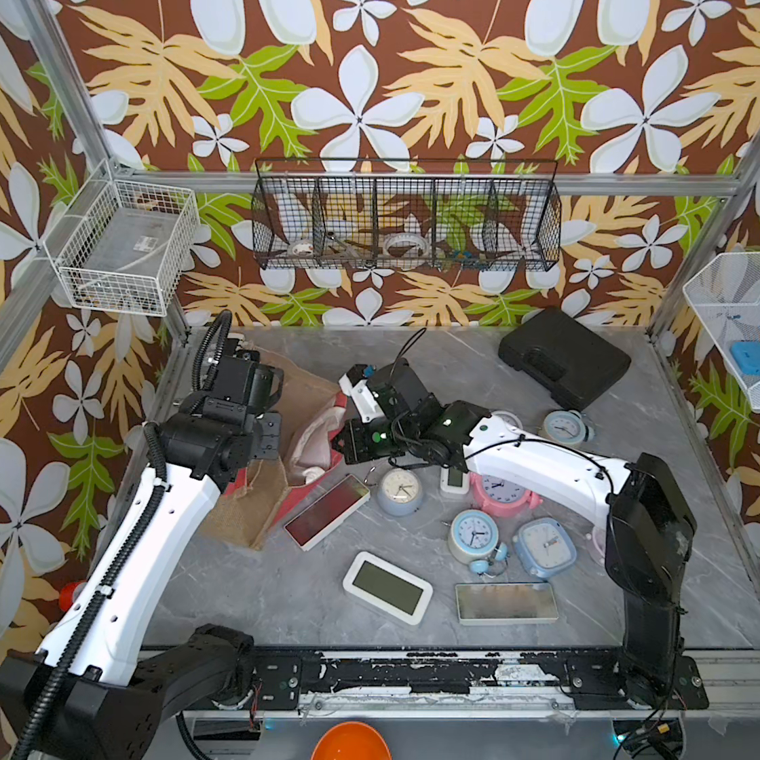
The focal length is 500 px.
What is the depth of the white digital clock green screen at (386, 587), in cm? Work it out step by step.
Real size ≈ 14.2 cm
Edge pixels: (347, 566), (425, 608)
Apparent size = √((425 - 347)² + (608 - 566)²) = 89 px
Distance = focal length × real size / apparent size = 500 × 14.2 / 89 = 79.8 cm
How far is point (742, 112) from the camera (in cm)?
86.9
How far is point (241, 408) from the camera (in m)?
0.549
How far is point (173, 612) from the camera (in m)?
0.816
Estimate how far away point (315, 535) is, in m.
0.879
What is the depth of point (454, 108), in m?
0.855
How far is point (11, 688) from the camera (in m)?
0.373
